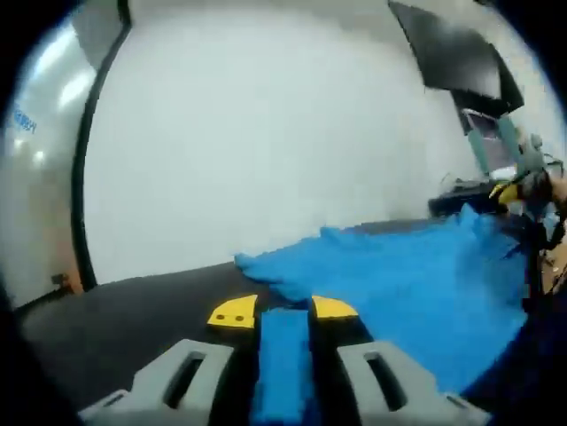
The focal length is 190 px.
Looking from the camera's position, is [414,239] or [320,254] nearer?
[414,239]

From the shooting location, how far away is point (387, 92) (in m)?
1.028

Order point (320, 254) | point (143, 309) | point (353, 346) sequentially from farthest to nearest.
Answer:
1. point (320, 254)
2. point (143, 309)
3. point (353, 346)

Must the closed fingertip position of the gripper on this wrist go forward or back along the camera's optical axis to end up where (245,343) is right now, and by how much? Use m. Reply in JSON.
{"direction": "back", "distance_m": 0.063}

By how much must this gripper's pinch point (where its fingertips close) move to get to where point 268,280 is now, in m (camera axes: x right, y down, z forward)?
(-0.032, 0.076, 0.215)

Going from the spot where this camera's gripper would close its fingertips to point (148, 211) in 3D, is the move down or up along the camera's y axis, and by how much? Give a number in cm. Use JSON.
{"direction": "up", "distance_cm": 5.5}

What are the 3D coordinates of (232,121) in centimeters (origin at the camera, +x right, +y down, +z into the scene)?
(-21.3, -35.8, 64.9)

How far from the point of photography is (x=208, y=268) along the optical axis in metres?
0.578

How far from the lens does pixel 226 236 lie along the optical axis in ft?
2.034

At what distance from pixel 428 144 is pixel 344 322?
1710mm

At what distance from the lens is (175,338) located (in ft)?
0.566

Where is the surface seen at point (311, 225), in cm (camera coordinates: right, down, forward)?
(9.7, 5.1, 74.0)

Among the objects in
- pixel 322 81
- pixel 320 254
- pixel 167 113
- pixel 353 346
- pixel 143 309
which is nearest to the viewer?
pixel 353 346

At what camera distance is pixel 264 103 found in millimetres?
700

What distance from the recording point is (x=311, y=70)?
0.807 meters

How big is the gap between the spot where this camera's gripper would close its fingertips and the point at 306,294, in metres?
0.134

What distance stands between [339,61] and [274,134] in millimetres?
809

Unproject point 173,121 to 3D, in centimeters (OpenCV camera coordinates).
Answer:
(-44.1, -35.5, 56.4)

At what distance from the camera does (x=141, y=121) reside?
51.1 cm

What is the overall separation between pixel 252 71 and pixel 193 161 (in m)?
0.519

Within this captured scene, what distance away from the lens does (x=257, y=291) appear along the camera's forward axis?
1.039 ft

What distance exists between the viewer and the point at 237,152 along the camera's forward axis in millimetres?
652

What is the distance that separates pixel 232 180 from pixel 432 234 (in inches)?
24.91

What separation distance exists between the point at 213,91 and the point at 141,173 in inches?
17.24

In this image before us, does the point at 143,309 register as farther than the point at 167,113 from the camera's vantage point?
No

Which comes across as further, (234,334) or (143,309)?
(143,309)

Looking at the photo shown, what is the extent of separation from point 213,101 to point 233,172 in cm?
32.8
